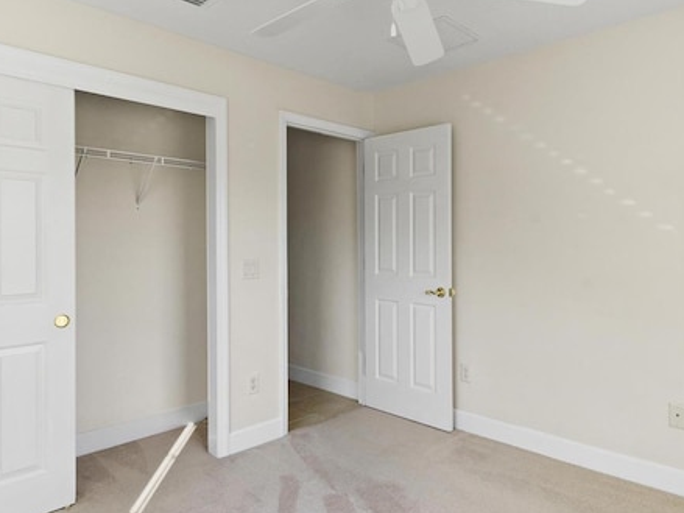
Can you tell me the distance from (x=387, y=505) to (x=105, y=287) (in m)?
2.12

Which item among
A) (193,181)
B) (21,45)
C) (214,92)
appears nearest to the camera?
(21,45)

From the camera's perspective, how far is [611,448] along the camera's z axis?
2.63m

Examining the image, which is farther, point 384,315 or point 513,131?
point 384,315

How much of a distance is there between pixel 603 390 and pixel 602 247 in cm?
78

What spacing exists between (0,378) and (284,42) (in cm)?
217

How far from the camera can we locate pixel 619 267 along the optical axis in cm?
258

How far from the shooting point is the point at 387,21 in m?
2.59

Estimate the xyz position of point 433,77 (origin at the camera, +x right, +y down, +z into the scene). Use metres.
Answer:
(0.64, -1.24, 3.46)

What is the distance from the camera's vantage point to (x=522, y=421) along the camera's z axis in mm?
3001

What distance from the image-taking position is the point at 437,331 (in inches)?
132

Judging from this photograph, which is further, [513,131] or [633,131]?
[513,131]

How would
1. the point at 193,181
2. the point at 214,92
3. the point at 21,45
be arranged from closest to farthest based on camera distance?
the point at 21,45 → the point at 214,92 → the point at 193,181

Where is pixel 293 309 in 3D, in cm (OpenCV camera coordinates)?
(-43, 48, 465)

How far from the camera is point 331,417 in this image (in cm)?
363

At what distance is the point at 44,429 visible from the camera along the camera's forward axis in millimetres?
2421

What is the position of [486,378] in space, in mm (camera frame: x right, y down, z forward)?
(932, 778, 3190)

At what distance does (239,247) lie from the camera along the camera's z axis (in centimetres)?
310

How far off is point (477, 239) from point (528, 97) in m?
0.91

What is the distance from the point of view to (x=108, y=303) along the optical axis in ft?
10.7

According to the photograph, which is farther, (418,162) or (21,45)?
(418,162)

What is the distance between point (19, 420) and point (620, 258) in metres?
2.99

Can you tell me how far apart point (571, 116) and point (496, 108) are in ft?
1.62
